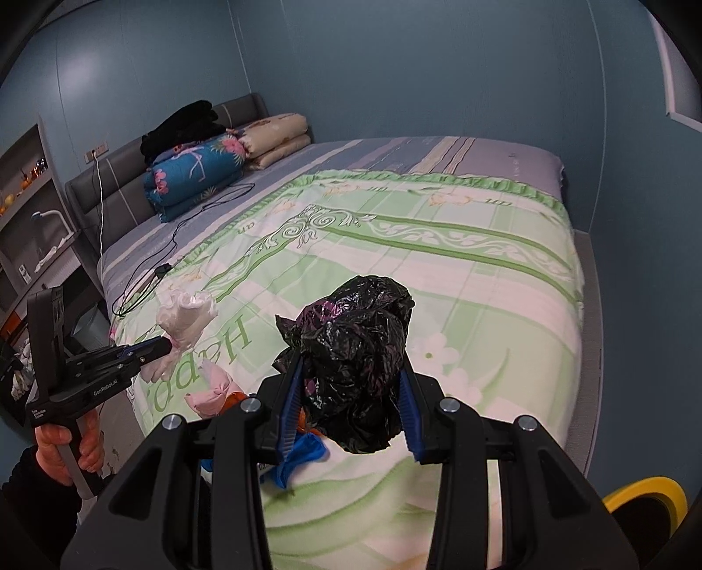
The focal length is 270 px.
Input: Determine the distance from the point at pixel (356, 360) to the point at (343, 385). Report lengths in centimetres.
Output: Measured in 3D, the distance from the point at pixel (356, 360) to the point at (343, 385) is 1.1 cm.
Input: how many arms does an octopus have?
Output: an octopus has eight arms.
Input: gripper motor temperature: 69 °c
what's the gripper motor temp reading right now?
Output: 69 °c
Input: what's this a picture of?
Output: it's a bedroom where a gripper holds a crumpled black plastic bag in front of a bed, with a second hand-held gripper off to the left.
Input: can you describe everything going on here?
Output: a gripper is holding a crumpled black plastic bag over a bed with a green and white cover, and a hand on the left holds another gripper with something pale in its jaws. a few colorful crumpled items lie on the bed, with folded bedding and a dark cable near the headboard. the walls are blue, there are shelves on the left, and something with a yellow rim sits in the bottom right corner.
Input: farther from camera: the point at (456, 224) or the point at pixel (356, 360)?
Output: Comparing how far the point at (456, 224) and the point at pixel (356, 360) are from the camera, the farther is the point at (456, 224).
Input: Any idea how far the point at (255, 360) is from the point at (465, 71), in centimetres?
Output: Measured in 3D, the distance from the point at (255, 360) to the point at (465, 71) is 164.6 cm.
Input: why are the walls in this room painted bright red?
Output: they're not red, the walls are blue.
